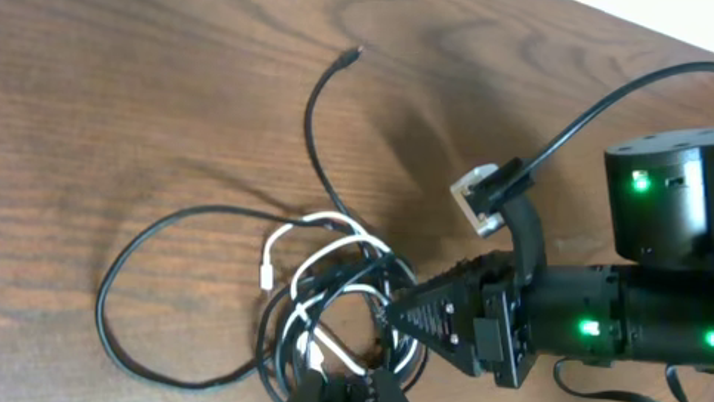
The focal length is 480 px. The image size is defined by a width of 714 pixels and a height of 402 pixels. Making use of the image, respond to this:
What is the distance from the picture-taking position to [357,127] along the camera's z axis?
0.418 meters

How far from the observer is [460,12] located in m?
0.508

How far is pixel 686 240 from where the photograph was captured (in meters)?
0.220

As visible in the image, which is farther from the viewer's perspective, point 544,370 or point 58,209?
point 544,370

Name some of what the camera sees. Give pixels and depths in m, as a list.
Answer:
- coil [314, 280]: 0.358 m

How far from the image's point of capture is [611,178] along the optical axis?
0.790ft

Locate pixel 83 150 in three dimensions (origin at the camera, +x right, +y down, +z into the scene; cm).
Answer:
(-17.7, -3.3, 30.8)

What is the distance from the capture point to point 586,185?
565 mm

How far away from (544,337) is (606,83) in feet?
1.530

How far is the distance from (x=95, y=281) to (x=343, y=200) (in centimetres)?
19.2

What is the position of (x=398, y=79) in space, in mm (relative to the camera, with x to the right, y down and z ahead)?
(38, -112, 451)

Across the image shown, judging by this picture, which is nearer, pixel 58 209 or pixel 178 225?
pixel 58 209

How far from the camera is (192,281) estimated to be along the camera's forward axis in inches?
12.83

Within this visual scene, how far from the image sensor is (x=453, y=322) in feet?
0.978

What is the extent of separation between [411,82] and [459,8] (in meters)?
0.116

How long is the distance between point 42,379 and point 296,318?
16.0cm

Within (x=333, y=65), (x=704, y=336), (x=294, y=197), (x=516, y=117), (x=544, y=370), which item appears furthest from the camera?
(x=516, y=117)

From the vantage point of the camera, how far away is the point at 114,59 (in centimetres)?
32.8
